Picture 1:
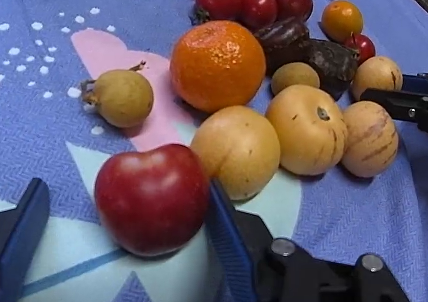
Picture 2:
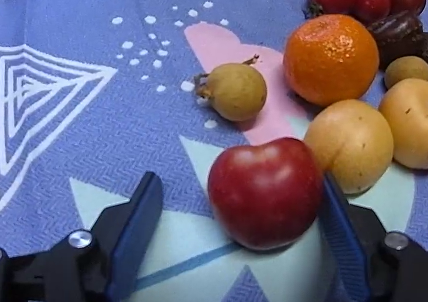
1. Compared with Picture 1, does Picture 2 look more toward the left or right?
left
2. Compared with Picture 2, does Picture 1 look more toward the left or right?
right
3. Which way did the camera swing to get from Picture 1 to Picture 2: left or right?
left
